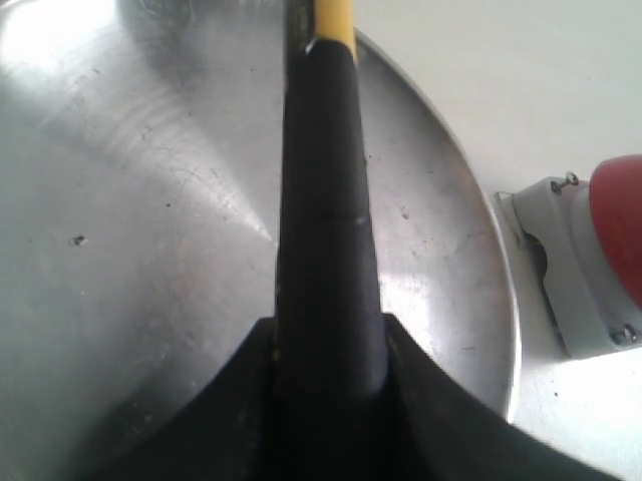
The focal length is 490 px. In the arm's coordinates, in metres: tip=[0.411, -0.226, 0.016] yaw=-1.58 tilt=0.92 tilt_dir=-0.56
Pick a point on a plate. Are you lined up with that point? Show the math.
Plate: at (150, 251)
Where the gripper would land if lowered straight down: (256, 362)
Offset right in the picture ≈ -0.033 m
Offset up in the picture ≈ 0.029 m
Picture right, in the arm's axes = (cos(yaw), sin(yaw)) = (cos(-1.58), sin(-1.58)) = (-0.009, -1.000)
Picture up, in the arm's axes = (-sin(yaw), cos(yaw)) = (1.000, -0.009)
Move = offset right × picture right + offset up × picture up = -0.033 × (-0.009, -1.000) + 0.029 × (1.000, -0.009) = (0.029, 0.033) m
Goal = tip + move = (0.411, -0.226) + (0.029, 0.033) = (0.440, -0.193) m
Length of the move = √(0.029² + 0.033²) = 0.044 m
Lined up (within 0.02 m)? 0.044 ≥ 0.02, so no
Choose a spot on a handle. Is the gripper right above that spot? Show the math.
Handle: at (327, 229)
Where the gripper would land if lowered straight down: (256, 362)
Offset right in the picture ≈ -0.020 m, ignoring height (the point only appears right of the landing spot because of the viewpoint)
Offset up in the picture ≈ 0.018 m
Picture right, in the arm's axes = (cos(yaw), sin(yaw)) = (cos(-1.58), sin(-1.58)) = (-0.009, -1.000)
Picture up, in the arm's axes = (-sin(yaw), cos(yaw)) = (1.000, -0.009)
Move = offset right × picture right + offset up × picture up = -0.020 × (-0.009, -1.000) + 0.018 × (1.000, -0.009) = (0.018, 0.020) m
Goal = tip + move = (0.411, -0.226) + (0.018, 0.020) = (0.429, -0.206) m
Length of the move = √(0.018² + 0.020²) = 0.027 m
Lined up (within 0.02 m)? 0.027 ≥ 0.02, so no
